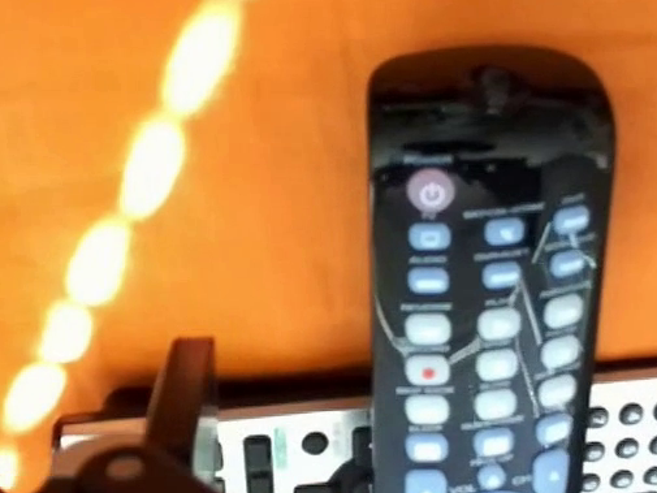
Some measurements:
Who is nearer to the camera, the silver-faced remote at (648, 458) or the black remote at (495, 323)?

black remote

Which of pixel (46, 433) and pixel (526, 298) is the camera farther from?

pixel (46, 433)

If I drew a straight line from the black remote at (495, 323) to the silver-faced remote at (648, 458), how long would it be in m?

0.084

